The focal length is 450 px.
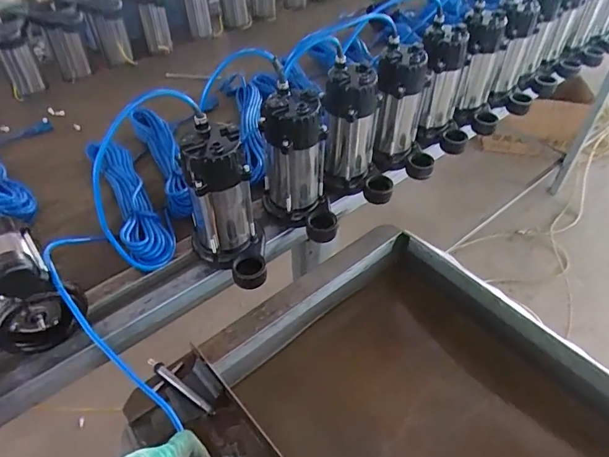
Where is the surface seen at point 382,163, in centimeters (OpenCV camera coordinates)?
(16.5, -13.7, 95.6)

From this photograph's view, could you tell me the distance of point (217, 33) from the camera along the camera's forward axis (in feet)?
4.667

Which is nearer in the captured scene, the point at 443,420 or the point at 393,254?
the point at 443,420

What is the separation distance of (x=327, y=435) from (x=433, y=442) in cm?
16.7

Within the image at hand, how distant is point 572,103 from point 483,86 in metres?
1.427

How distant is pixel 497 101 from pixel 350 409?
33.71 inches

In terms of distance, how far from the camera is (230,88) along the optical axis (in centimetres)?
118.6

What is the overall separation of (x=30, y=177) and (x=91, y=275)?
408 millimetres

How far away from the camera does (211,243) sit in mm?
748

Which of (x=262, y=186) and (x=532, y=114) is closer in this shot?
(x=262, y=186)

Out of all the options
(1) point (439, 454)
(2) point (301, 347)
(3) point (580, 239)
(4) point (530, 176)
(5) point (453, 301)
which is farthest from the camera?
(4) point (530, 176)

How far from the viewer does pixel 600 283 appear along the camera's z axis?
1.766 m

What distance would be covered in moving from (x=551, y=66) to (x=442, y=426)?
1062 mm

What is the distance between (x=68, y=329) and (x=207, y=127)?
0.364 metres

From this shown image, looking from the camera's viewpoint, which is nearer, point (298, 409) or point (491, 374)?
point (298, 409)

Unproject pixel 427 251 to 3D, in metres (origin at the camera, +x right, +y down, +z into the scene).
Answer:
(0.227, 0.042, 0.836)

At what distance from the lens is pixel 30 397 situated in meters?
0.668

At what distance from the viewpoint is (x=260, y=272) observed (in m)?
0.725

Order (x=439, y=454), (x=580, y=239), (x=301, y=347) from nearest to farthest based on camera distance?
(x=439, y=454) < (x=301, y=347) < (x=580, y=239)

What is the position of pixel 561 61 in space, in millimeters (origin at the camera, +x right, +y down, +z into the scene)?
(734, -476, 1296)

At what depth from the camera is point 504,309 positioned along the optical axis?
75.7 cm

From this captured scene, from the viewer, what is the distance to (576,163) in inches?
83.88

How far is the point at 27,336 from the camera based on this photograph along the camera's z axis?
2.177 ft
